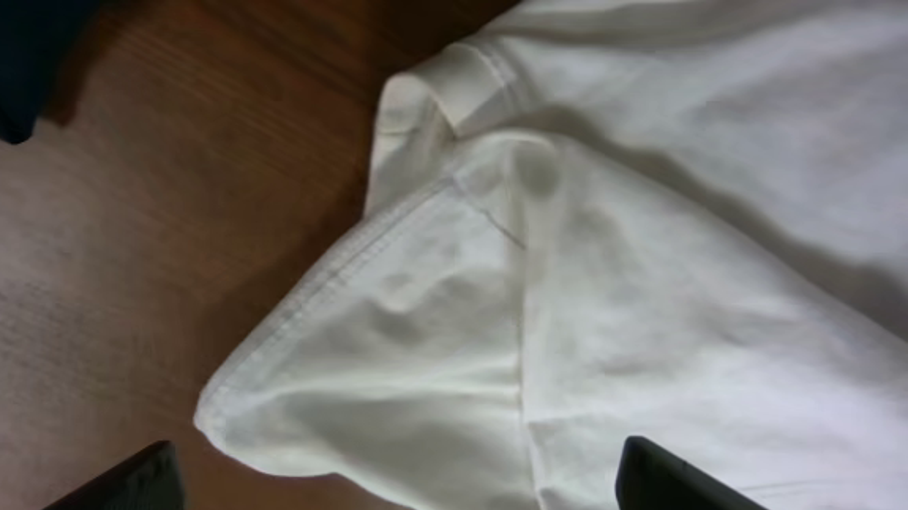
fingertip plane to the white cloth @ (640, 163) (cm) = 9.2
TCP correction for the white cloth (cm) = right by 7.5 / up by 3.6
